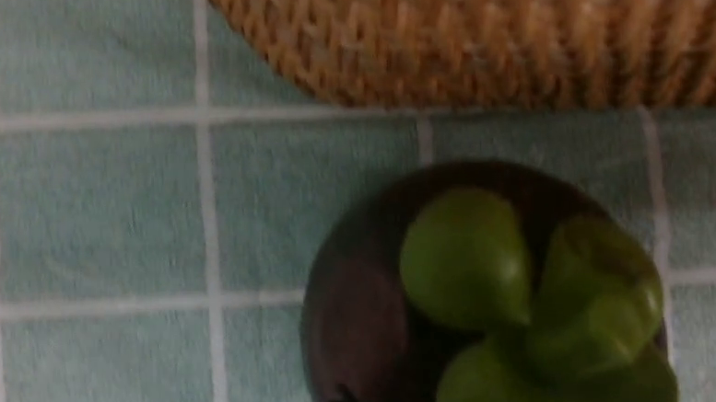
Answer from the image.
From the spot at pixel (547, 351), how far is the mangosteen at (486, 335)? Answer in a sentence. My estimate is 10 millimeters.
Identify whichever of the spot at pixel (27, 369) and the mangosteen at (486, 335) lies farther from the camera. Answer in a sentence. The spot at pixel (27, 369) lies farther out.
what depth is the spot at pixel (475, 201) at
Answer in a sentence. It's roughly 122 millimeters from the lens.
Which of these two is further from the camera: the spot at pixel (647, 180), the spot at pixel (440, 284)? Answer in a sentence. The spot at pixel (647, 180) is the farther one.
Identify whichever of the spot at pixel (547, 351) and the spot at pixel (230, 309) lies farther from the camera. Tell me briefly. The spot at pixel (230, 309).
How far from the camera would you say the spot at pixel (414, 314) is? Answer in a sentence. I'd say 125 millimeters.
